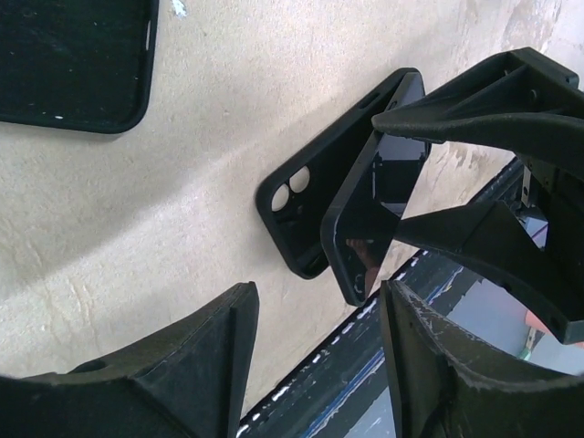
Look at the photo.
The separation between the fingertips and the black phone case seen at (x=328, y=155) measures eleven centimetres.
